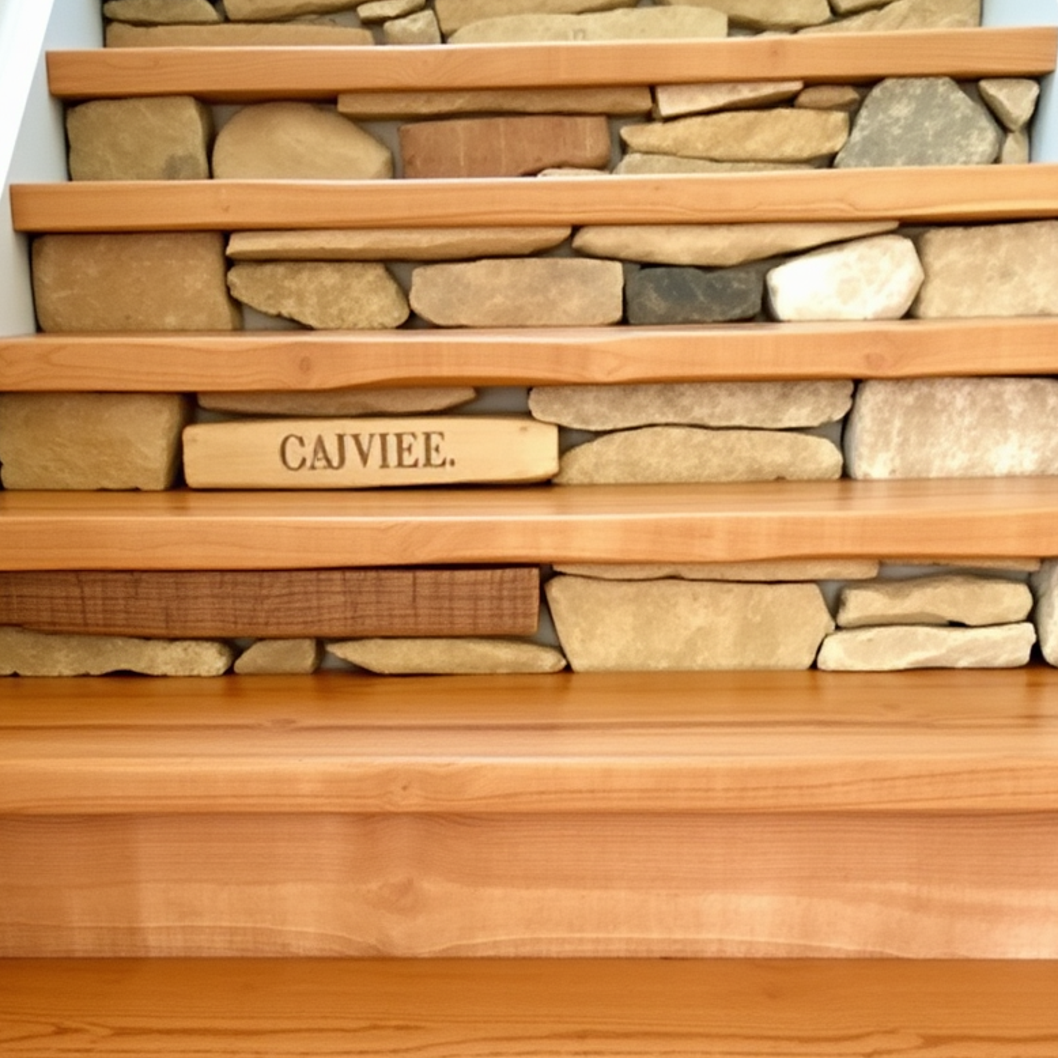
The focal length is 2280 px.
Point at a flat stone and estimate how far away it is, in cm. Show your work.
Location: (695, 403)
Endpoints: (529, 407), (849, 403)
Apparent size = √((849 − 529)² + (407 − 403)²) = 320 px
Actual size ≈ 29.2 cm
Distance from the camera = focal length × actual size ÷ apparent size = 2280 × 29.2 ÷ 320 = 208.1 cm
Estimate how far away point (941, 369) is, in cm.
203.0
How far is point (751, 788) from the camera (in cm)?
177.7
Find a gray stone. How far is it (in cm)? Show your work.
Location: (921, 128)
Endpoints: (853, 128), (998, 128)
Apparent size = 998 − 853 = 145 px
Actual size ≈ 14.4 cm
Distance from the camera = focal length × actual size ÷ apparent size = 2280 × 14.4 ÷ 145 = 226.4 cm
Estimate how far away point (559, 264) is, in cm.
216.1
